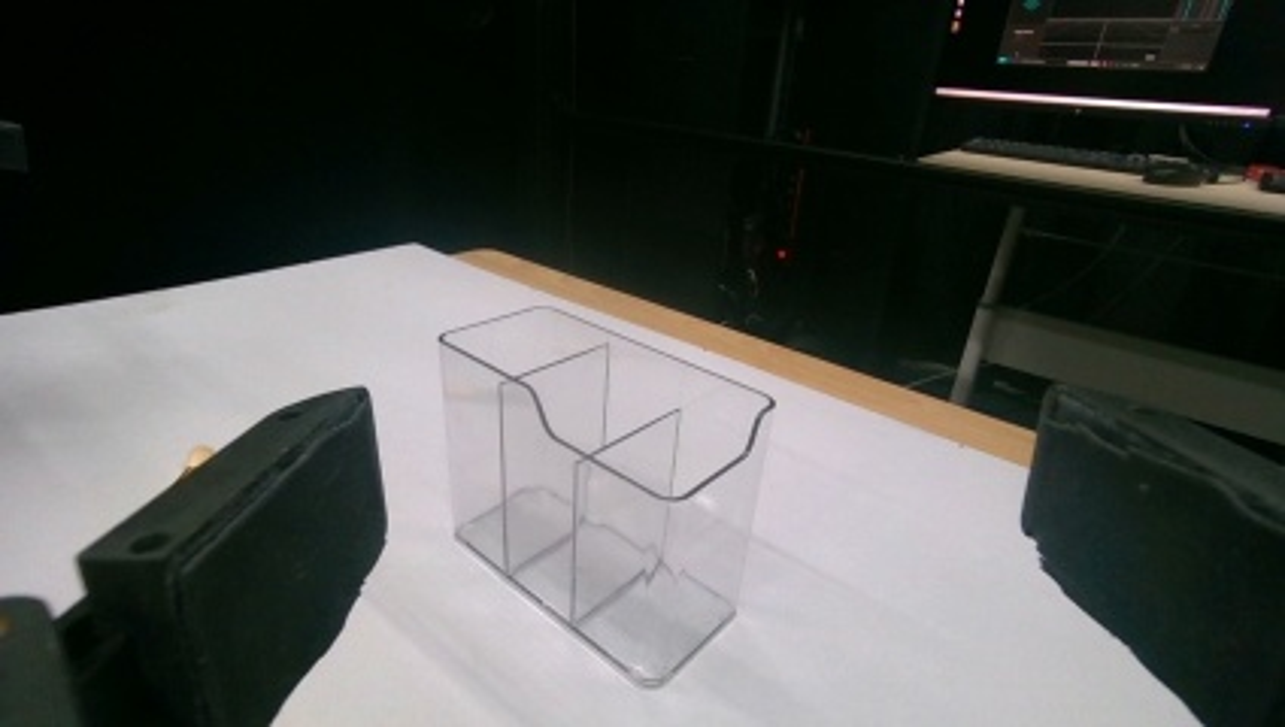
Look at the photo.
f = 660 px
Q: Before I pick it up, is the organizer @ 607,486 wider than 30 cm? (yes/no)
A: No.
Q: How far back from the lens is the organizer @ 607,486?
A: Approximately 21.8 cm.
